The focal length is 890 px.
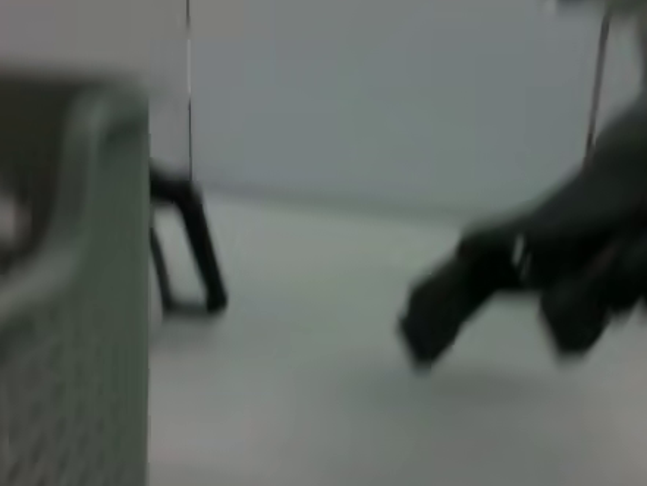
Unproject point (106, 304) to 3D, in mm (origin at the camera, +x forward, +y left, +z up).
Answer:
(243, 59, -17)

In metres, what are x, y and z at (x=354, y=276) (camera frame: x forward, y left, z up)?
(0.688, -0.024, -0.026)

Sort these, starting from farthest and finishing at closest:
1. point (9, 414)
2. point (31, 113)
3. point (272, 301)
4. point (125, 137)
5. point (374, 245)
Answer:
1. point (374, 245)
2. point (272, 301)
3. point (31, 113)
4. point (125, 137)
5. point (9, 414)

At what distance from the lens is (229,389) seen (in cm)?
49.4

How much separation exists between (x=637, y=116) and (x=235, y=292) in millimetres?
326

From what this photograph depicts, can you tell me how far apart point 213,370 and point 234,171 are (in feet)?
1.426

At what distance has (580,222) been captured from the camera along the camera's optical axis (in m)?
0.363

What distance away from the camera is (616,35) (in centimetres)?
79.5

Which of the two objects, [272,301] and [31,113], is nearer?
[31,113]

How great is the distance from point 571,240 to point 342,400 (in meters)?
0.176

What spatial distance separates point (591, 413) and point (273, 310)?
0.228 metres

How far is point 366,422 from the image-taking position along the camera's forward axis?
18.20 inches

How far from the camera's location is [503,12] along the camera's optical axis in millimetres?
815

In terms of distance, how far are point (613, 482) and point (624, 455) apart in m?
0.028

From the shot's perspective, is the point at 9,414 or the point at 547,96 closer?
the point at 9,414

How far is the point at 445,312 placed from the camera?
37.0 centimetres

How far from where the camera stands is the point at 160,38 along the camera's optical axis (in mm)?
848

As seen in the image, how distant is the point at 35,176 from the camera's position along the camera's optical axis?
30.7 cm

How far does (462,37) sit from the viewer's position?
2.722 feet

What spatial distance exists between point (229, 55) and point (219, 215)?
0.544 feet

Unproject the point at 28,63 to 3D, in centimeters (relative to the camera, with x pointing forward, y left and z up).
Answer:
(63.8, 20.8, 12.6)

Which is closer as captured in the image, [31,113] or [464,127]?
[31,113]

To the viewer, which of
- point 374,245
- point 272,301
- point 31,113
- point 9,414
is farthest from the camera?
point 374,245
